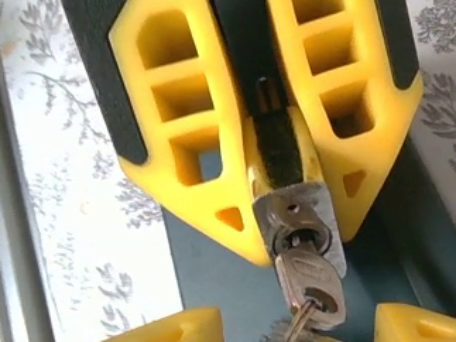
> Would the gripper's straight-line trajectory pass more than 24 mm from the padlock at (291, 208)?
no
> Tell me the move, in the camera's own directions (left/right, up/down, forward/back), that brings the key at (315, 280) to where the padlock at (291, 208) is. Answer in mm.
left: 4; up: 13; forward: 2
